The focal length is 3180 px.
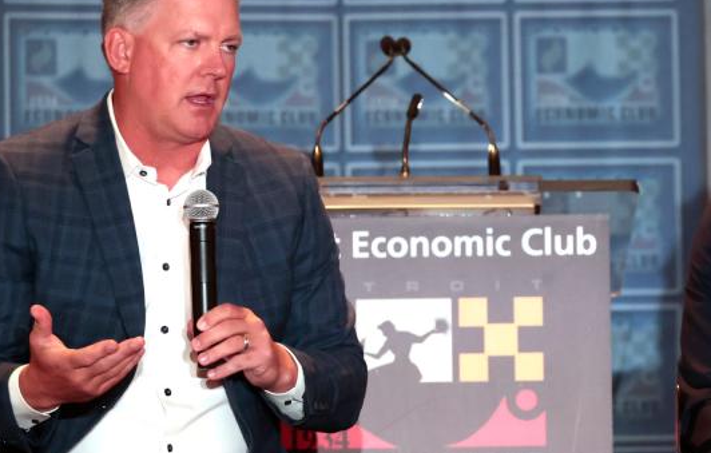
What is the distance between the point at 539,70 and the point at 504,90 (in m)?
0.13

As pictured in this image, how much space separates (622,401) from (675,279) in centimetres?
43

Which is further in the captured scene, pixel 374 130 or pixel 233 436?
pixel 374 130

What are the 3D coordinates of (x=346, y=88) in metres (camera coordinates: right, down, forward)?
(-0.03, -0.45, 10.41)

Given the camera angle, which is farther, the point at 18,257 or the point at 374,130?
the point at 374,130

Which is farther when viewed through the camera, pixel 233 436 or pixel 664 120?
pixel 664 120

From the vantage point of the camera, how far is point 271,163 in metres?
5.40

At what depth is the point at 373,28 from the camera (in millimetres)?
10420

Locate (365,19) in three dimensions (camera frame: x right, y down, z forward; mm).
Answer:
(33, -679, 10413)

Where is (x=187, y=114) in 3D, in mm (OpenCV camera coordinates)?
(-269, -180, 5101)

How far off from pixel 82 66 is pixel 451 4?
1.22 m

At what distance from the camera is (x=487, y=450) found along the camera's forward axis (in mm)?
6436

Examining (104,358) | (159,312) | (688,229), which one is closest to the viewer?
(104,358)

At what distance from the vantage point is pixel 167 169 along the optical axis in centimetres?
526

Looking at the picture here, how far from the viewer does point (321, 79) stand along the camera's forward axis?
1042 cm

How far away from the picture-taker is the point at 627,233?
7.30 m

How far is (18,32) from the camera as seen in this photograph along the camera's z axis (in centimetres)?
1032

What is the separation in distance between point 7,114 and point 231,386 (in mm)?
5323

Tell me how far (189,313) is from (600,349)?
1603 mm

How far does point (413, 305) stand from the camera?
21.2 ft

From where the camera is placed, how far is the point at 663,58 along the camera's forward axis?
34.0 ft

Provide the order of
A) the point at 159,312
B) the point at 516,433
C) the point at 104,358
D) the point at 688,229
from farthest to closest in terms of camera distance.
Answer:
the point at 688,229, the point at 516,433, the point at 159,312, the point at 104,358

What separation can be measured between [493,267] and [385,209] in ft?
0.92
